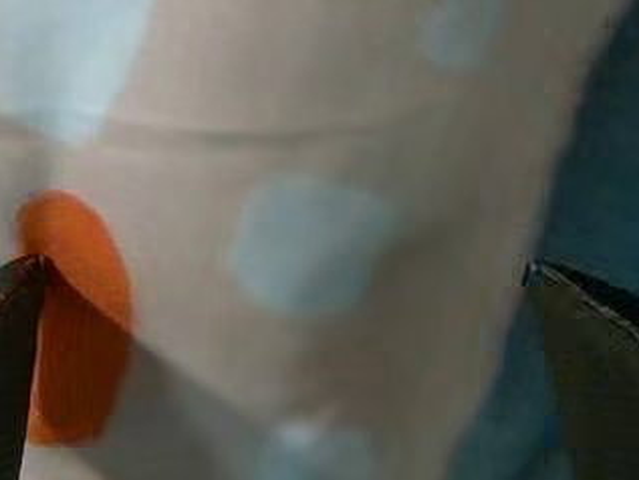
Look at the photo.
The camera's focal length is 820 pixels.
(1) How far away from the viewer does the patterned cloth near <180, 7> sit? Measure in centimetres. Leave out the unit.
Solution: 8.5
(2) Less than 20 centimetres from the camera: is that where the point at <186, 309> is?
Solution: Yes
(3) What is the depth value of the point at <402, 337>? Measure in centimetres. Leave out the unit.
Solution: 10.4
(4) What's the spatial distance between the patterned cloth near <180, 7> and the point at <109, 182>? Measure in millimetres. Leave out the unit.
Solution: 23
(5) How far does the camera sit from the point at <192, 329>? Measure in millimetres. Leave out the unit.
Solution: 98
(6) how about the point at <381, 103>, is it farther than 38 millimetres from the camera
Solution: Yes
